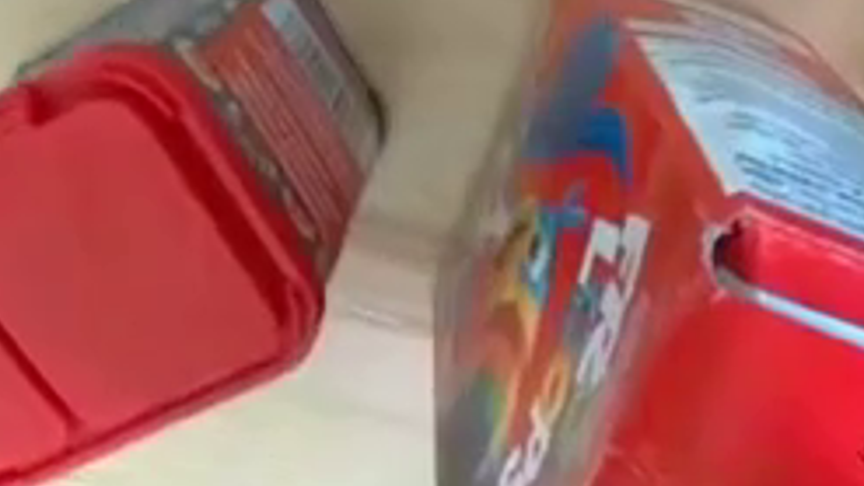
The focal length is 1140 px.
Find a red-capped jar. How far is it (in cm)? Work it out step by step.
Pixel: (57, 281)
Edges: (14, 89), (208, 400)
Size in pixels = √((208 - 14)² + (400 - 89)²) = 367 px
Real size ≈ 4.4 cm
Distance from the camera = focal length · real size / size in pixels = 1140 · 4.4 / 367 = 13.7 cm
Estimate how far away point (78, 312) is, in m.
0.143
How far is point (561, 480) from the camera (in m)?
0.113
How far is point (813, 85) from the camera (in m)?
0.162
